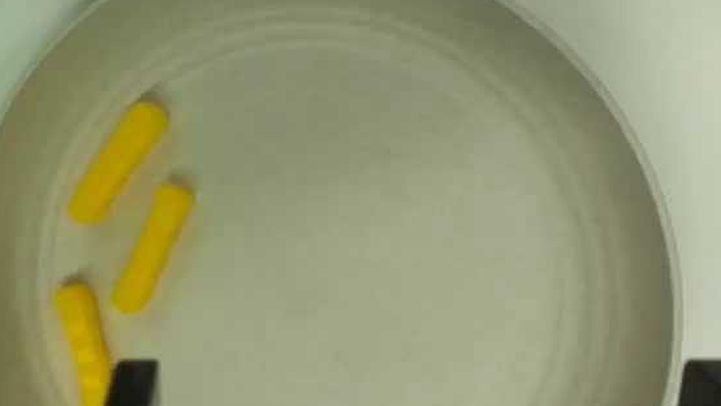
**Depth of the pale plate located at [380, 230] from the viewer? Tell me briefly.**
Approximately 34.3 cm.

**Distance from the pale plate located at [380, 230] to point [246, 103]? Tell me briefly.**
About 6.6 cm, straight-line.

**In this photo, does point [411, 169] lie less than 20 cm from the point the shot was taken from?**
nope

